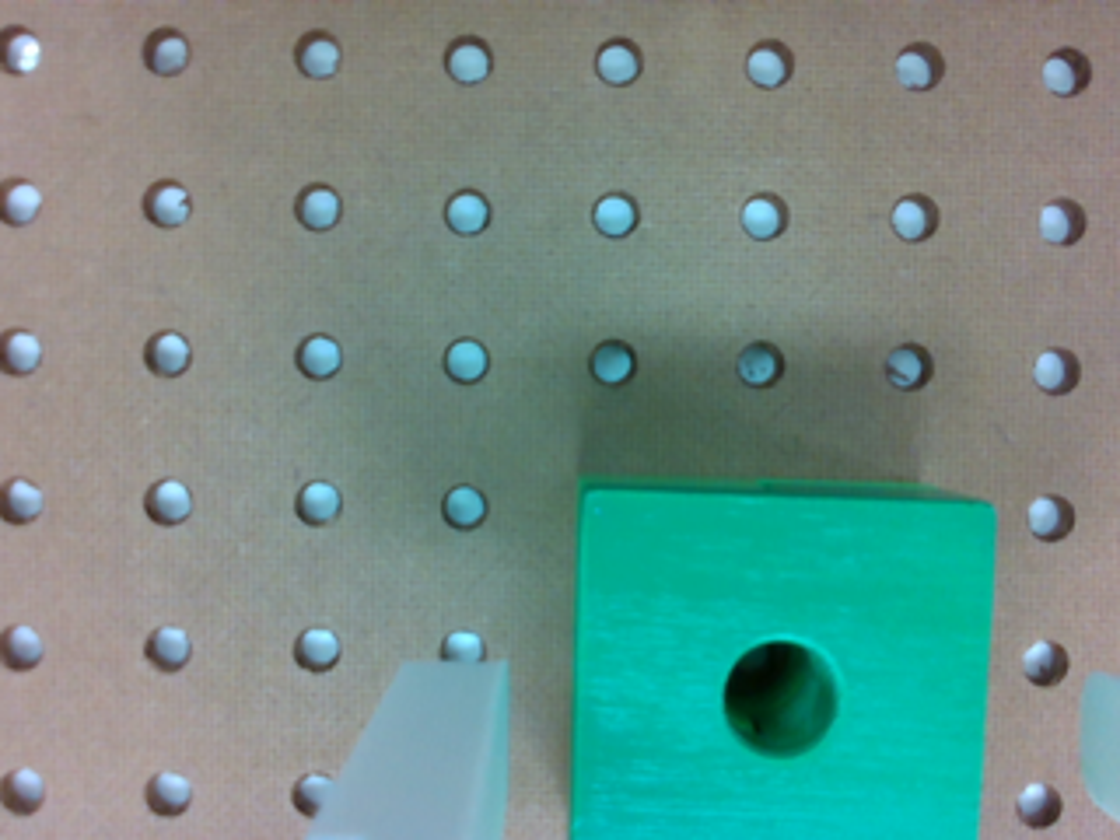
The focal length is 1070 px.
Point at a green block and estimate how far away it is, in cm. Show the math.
Position in the image: (782, 638)
Edge pixels: (578, 659), (984, 666)
Size in pixels = sqrt((984 - 578)**2 + (666 - 659)**2) = 406 px
True size ~ 5.8 cm
Distance from the camera = focal length * true size / size in pixels = 1070 * 5.8 / 406 = 15.3 cm
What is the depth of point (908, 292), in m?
0.184
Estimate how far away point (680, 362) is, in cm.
18.4
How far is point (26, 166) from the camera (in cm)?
18.1
